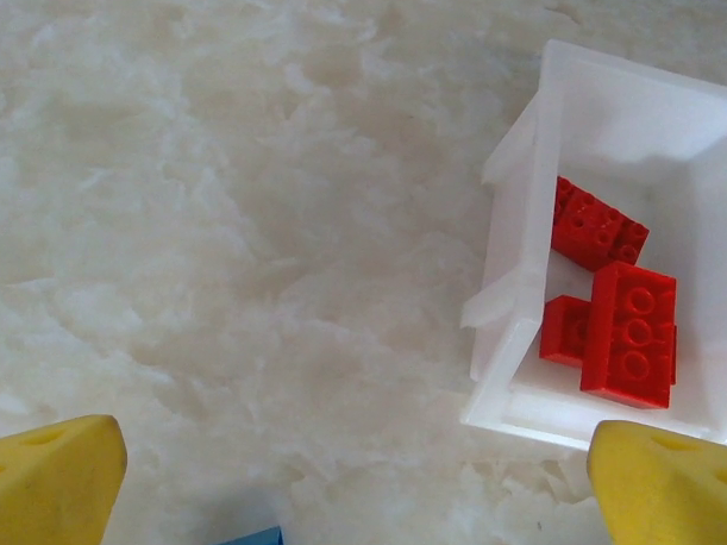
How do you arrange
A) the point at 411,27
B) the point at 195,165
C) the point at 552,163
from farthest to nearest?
the point at 411,27, the point at 195,165, the point at 552,163

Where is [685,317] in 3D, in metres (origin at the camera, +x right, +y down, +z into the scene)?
(0.166, 0.023, 0.242)

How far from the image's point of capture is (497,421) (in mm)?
213

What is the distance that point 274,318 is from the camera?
0.247 m

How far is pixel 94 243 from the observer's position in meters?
0.247

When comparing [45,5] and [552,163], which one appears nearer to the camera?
[552,163]

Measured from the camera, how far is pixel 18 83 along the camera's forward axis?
0.268 meters

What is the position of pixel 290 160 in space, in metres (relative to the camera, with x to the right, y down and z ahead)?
(-0.043, -0.067, 0.276)

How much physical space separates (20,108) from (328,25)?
19.5 centimetres

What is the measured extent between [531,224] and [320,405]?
0.437 ft

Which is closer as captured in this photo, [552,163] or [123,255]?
[552,163]

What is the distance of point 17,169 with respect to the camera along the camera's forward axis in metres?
0.253

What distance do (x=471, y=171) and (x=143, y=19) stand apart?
0.230 metres

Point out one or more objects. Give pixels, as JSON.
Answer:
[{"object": "tray", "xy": [509, 219]}]

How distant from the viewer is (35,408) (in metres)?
0.219

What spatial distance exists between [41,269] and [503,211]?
0.822 ft

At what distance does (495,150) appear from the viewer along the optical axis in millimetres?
273

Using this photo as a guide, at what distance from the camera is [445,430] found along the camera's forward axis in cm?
24.2
